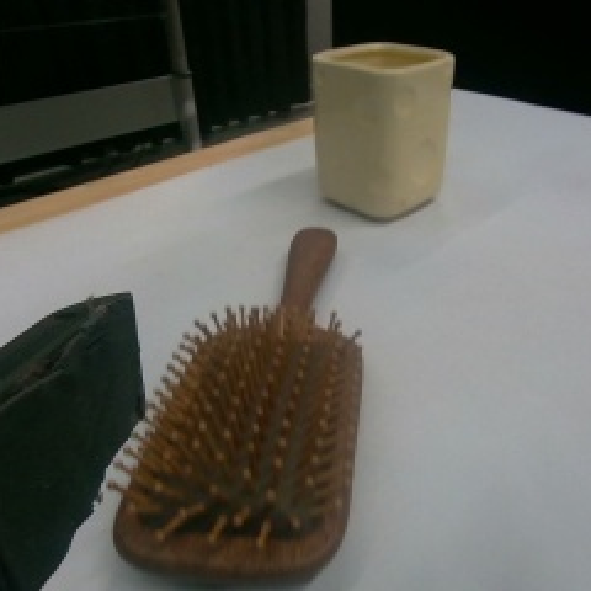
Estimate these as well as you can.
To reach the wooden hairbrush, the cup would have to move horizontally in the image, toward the left.
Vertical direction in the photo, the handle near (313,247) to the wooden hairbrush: down.
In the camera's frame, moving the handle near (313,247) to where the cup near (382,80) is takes 4.4 cm right, 10.9 cm up and 0.5 cm forward.
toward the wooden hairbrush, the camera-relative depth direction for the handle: closer
